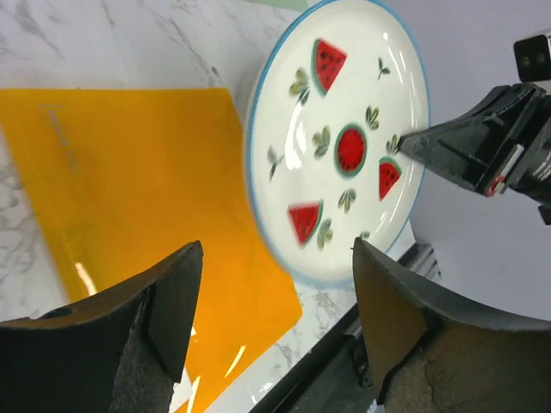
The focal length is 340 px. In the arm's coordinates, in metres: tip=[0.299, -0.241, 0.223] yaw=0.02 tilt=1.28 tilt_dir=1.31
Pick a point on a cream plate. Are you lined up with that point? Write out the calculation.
Cream plate: pixel (339, 90)
Where the gripper would land if it went straight down: (115, 278)
Gap right in the picture: about 0.066 m
Gap up in the picture: about 0.121 m
Picture right, in the arm's axes = (cos(yaw), sin(yaw)) = (cos(0.02), sin(0.02)) = (1.000, 0.020)
Picture up, in the arm's axes = (-sin(yaw), cos(yaw)) = (-0.020, 1.000)
Move = gap right * picture right + gap up * picture up = 0.066 * (1.000, 0.020) + 0.121 * (-0.020, 1.000) = (0.064, 0.122) m
Goal = tip + move = (0.299, -0.241) + (0.064, 0.122) = (0.363, -0.119) m
Length of the move = sqrt(0.064^2 + 0.122^2) = 0.138 m
Lined up (within 0.02 m)? 0.138 >= 0.02, so no
